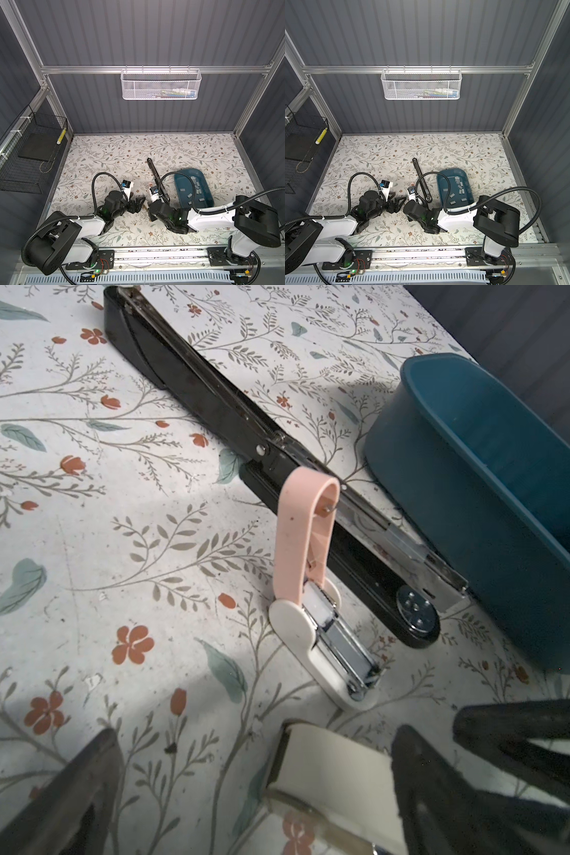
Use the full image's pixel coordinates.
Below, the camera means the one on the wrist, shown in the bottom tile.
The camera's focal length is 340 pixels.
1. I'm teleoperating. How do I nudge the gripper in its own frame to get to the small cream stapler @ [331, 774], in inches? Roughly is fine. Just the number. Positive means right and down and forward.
(1, 1, 0)
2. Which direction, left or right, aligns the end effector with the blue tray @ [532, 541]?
right
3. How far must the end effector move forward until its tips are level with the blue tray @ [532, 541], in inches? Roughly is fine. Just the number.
5
